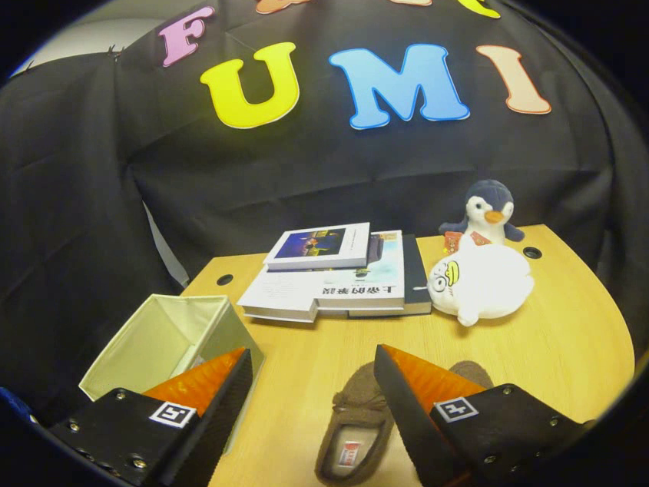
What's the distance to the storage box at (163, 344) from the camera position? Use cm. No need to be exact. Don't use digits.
Thirty-nine centimetres.

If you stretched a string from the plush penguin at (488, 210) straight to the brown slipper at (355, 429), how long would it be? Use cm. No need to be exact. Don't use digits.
Forty-eight centimetres.

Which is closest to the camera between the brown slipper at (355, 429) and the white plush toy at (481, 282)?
The brown slipper.

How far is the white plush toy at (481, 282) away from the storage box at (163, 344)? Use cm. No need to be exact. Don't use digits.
Sixty centimetres.

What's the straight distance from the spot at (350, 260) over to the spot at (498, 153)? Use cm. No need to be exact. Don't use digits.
Fifty-six centimetres.

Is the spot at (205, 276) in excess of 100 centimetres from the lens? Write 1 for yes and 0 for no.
0

